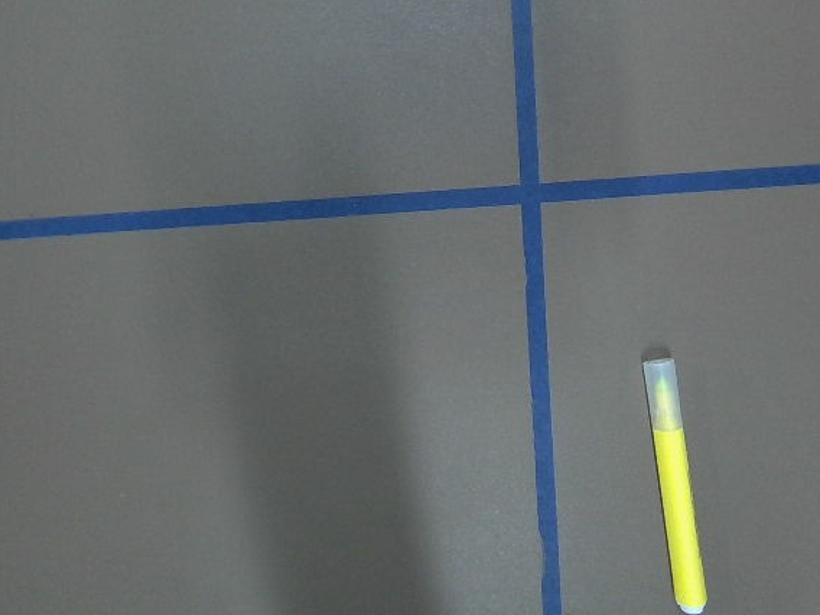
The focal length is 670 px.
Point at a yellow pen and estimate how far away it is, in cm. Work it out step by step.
Location: (660, 373)
Opposite edges: (657, 359), (693, 614)
Span in pixels = √((693 - 657)² + (614 - 359)²) = 258 px
Physical span ≈ 13.4 cm
Depth = focal length × physical span / span in pixels = 670 × 13.4 / 258 = 34.8 cm
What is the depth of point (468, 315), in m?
0.354
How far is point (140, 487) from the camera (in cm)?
36.7
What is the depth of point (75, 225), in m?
0.360
